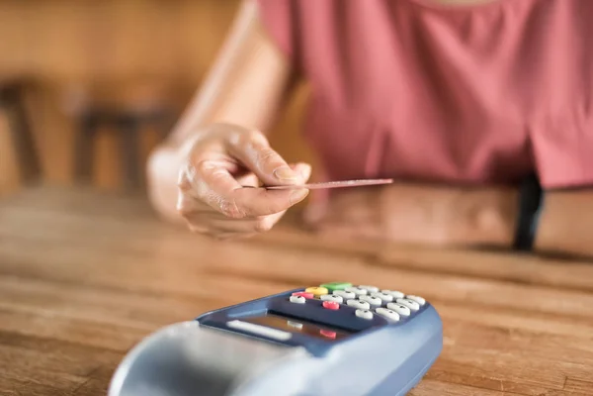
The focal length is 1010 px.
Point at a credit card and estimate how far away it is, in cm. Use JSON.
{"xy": [333, 184], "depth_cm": 63.6}
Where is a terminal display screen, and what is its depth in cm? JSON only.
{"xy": [298, 327], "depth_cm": 58.2}
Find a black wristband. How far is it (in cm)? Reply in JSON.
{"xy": [528, 213], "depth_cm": 91.6}
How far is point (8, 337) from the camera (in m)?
0.698
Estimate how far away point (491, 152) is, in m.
0.938
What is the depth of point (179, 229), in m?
1.004
